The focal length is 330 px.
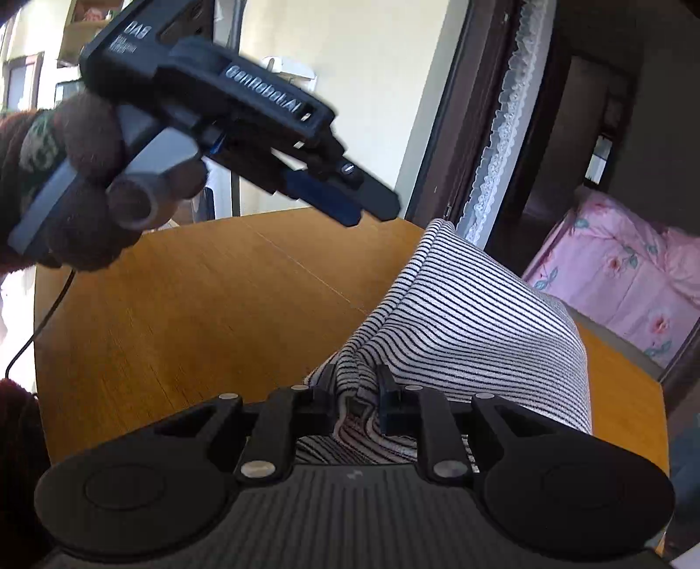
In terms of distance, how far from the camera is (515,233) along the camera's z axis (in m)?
2.762

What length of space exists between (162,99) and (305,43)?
816mm

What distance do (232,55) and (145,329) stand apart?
20.2cm

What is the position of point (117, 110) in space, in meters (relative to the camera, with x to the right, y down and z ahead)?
(-0.117, -0.091, 0.110)

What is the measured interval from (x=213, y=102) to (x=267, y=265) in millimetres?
229

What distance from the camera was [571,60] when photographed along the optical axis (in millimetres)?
2256

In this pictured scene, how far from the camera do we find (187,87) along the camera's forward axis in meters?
0.102

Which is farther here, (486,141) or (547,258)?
(547,258)

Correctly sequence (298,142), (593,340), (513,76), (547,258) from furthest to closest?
1. (547,258)
2. (513,76)
3. (593,340)
4. (298,142)

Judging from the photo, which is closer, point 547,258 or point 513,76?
point 513,76

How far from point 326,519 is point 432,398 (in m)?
0.055

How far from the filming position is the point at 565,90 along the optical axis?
2.530 m

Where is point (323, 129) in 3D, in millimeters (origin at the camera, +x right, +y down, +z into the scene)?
(-12, -66, 117)

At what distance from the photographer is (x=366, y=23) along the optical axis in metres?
0.559

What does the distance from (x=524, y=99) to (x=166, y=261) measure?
92.6 cm

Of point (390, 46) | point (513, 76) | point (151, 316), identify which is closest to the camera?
point (151, 316)

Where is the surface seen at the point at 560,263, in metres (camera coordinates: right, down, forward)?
(0.772, -0.125, 1.056)

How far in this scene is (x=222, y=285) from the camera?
28.5cm

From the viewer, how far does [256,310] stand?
0.876 ft

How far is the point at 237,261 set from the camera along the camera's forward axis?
1.065 feet

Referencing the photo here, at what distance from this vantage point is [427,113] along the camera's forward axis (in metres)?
0.608

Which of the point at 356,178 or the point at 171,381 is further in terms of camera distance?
the point at 171,381

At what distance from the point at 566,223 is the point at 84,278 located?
134.5cm
